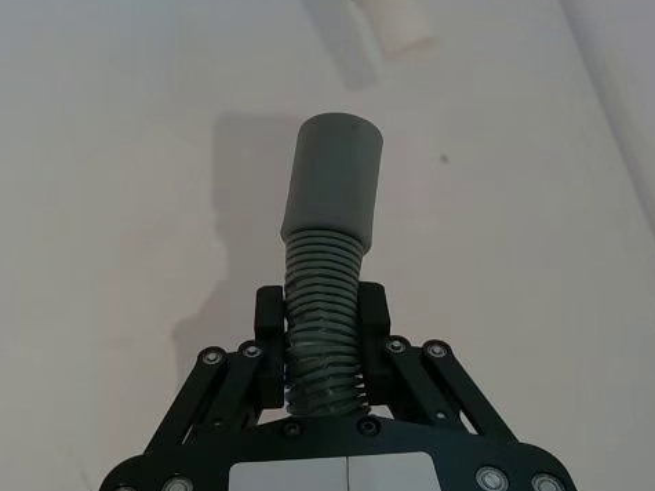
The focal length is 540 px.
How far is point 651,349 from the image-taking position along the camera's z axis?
0.335 m

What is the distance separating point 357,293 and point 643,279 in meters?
0.260

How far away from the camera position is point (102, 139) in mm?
248

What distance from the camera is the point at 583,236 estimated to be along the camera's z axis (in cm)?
33.9

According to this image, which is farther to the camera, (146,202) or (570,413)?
(570,413)

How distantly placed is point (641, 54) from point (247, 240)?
1.131 ft

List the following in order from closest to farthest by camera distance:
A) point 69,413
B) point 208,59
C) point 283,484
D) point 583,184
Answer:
point 283,484
point 69,413
point 208,59
point 583,184

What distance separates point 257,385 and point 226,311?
4.05 inches

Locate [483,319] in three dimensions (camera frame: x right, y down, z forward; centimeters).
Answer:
(8.3, 4.0, 29.6)

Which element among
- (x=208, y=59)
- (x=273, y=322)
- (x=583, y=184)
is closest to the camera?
(x=273, y=322)

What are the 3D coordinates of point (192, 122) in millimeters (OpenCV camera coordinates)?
(-67, -61, 266)

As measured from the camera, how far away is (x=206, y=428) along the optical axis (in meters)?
0.128

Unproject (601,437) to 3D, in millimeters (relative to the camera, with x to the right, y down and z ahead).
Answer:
(151, 106, 304)

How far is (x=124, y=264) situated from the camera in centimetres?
23.7

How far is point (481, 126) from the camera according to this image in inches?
13.09

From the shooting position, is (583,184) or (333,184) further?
(583,184)

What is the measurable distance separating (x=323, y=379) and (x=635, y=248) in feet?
0.926

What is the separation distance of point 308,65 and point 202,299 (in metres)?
0.143

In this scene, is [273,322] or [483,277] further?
[483,277]

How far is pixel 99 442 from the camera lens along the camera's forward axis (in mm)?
218

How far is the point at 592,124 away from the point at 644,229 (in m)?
0.077

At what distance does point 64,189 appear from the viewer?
0.237 meters

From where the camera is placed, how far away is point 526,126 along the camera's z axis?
0.346 meters
